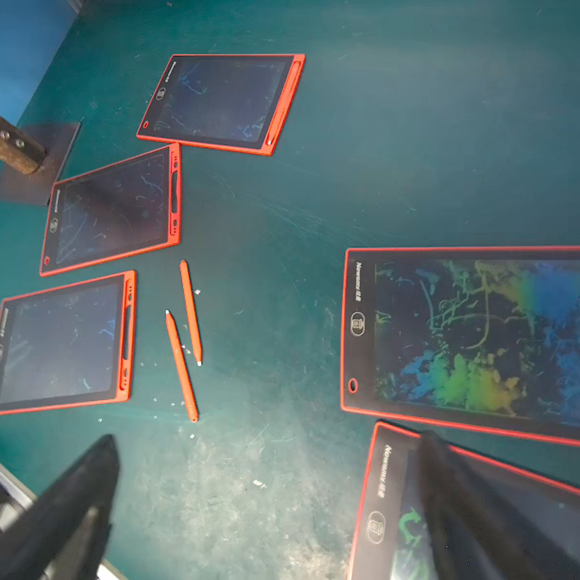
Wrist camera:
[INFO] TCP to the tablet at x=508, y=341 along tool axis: 15.9 centimeters
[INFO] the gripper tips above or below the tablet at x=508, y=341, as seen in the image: Below
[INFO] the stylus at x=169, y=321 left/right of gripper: Left
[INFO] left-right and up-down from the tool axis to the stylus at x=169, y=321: 10.6 centimeters to the left, 12.6 centimeters down
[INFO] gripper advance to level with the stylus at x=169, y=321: 24.7 centimeters
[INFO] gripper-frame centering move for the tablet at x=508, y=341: 20.8 centimeters to the right, 8.4 centimeters down
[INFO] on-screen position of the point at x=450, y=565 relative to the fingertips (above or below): Below
